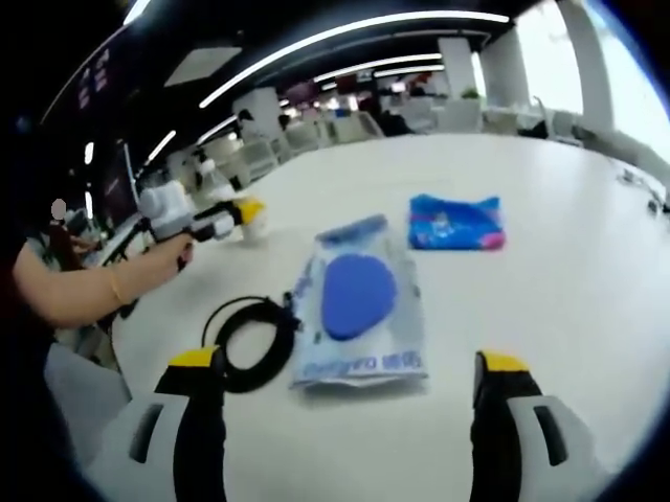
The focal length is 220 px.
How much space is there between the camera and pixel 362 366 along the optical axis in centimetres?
14.4

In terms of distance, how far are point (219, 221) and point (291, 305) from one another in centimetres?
17.4

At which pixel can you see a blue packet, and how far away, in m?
[454,223], 0.262 m

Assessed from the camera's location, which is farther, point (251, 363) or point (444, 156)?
point (444, 156)

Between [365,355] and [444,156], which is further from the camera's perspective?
[444,156]

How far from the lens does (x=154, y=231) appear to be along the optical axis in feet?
0.712

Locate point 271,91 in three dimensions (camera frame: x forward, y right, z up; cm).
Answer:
(413.8, -179.0, 400.4)

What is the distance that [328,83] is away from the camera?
410.1cm

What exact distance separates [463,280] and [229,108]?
6107 millimetres

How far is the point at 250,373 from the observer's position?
17.2 cm

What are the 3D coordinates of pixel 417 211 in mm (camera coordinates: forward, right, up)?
(273, 93, 56)

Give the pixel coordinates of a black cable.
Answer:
[249,343]

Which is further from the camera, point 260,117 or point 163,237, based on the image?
point 260,117

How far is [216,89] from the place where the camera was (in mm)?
3198

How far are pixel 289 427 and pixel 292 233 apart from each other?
305 mm

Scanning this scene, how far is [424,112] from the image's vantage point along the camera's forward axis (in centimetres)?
224.4

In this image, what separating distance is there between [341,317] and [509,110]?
323.2 cm

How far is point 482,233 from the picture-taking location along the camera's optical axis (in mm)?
237

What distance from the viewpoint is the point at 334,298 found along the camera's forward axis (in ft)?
0.720
